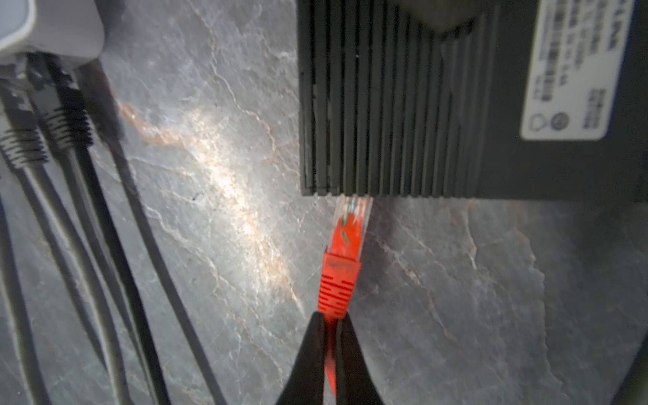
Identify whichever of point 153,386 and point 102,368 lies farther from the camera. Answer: point 102,368
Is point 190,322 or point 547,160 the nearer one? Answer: point 547,160
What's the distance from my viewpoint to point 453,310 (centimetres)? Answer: 9.9 centimetres
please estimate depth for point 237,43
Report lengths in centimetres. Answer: 9.1 centimetres
